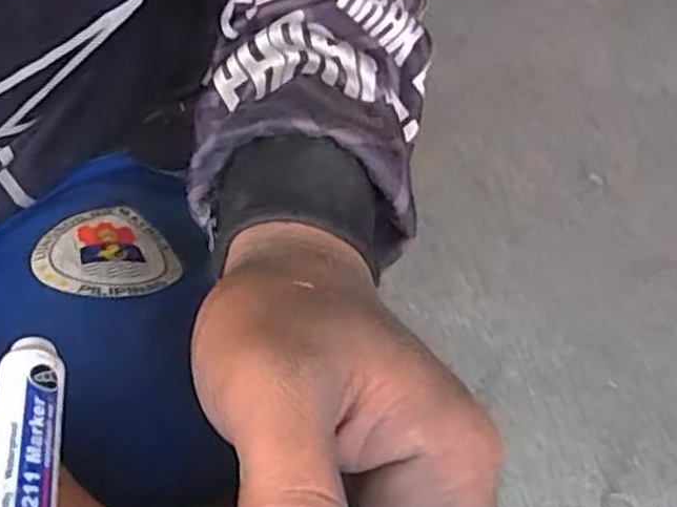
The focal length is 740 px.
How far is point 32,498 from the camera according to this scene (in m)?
0.14

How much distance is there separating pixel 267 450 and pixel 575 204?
786mm

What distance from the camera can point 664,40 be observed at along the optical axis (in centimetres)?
101.0

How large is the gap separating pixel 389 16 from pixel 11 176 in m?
0.15

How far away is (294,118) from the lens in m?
0.22

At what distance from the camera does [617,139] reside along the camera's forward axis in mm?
916

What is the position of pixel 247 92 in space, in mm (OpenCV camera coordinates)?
(-34, -55, 269)

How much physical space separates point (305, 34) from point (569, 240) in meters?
0.67

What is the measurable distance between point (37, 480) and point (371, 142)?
0.449 feet

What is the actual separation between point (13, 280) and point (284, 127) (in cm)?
12.1

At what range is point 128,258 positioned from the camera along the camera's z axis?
28.7 cm

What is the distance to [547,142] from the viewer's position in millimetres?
923

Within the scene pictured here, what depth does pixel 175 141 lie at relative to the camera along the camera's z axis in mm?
389

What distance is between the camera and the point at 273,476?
0.14 meters

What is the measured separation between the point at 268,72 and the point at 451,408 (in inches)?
5.79

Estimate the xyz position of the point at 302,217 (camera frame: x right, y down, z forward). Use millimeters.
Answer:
(-11, -9, 212)

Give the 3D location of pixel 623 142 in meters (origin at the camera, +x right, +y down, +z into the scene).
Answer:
(0.311, -0.118, 0.915)

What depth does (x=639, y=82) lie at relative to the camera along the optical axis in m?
0.98
